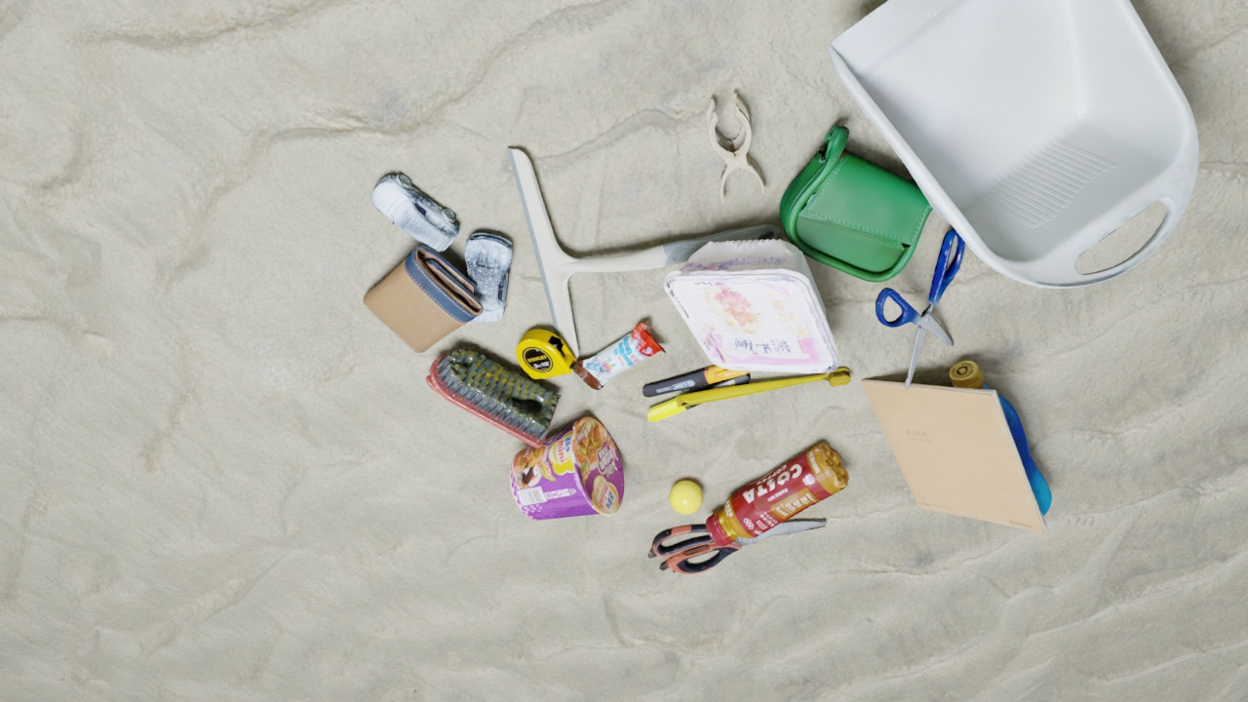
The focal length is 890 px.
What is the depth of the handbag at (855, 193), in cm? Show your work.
Edges: (795, 175), (909, 260)
True size parallel to the image plane ≈ 13.2 cm
Size in pixels = √((909 − 795)² + (260 − 175)²) = 142 px
Depth = focal length × true size / size in pixels = 890 × 13.2 / 142 = 82.7 cm
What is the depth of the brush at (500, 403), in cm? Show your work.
Edges: (435, 359), (551, 423)
True size parallel to the image plane ≈ 14.4 cm
Size in pixels = √((551 − 435)² + (423 − 359)²) = 132 px
Depth = focal length × true size / size in pixels = 890 × 14.4 / 132 = 97.1 cm
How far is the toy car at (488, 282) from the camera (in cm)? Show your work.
Edges: (491, 231), (480, 322)
True size parallel to the image plane ≈ 9.3 cm
Size in pixels = √((491 − 480)² + (322 − 231)²) = 92 px
Depth = focal length × true size / size in pixels = 890 × 9.3 / 92 = 90.0 cm
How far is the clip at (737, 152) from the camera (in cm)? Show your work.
Edges: (739, 94), (763, 192)
True size parallel to the image plane ≈ 9.2 cm
Size in pixels = √((763 − 739)² + (192 − 94)²) = 101 px
Depth = focal length × true size / size in pixels = 890 × 9.2 / 101 = 81.1 cm
